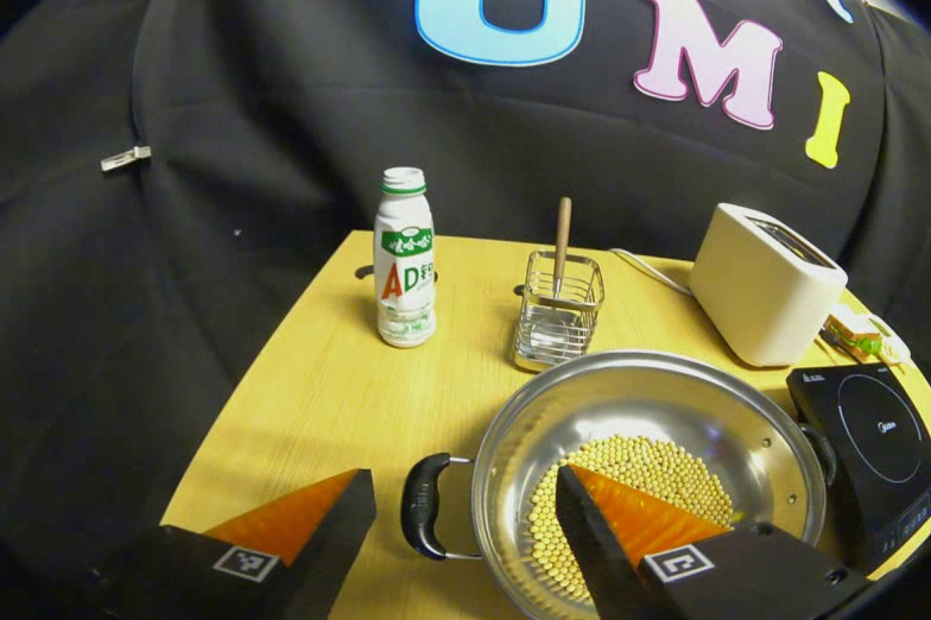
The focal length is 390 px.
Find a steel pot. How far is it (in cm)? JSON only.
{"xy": [656, 402], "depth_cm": 30.0}
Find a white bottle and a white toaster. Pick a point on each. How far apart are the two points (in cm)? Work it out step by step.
White bottle: pixel (404, 259), depth ≈ 33.6 cm
White toaster: pixel (761, 282), depth ≈ 37.5 cm
Gap in the image plane ≈ 41.7 cm
Depth gap = 37.5 - 33.6 = 3.9 cm
Distance = √(gap in the image plane² + depth gap²) = √(41.7² + 3.9²) = 41.9 cm
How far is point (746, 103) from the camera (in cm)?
53.1
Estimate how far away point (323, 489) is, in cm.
11.7
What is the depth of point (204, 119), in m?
0.47
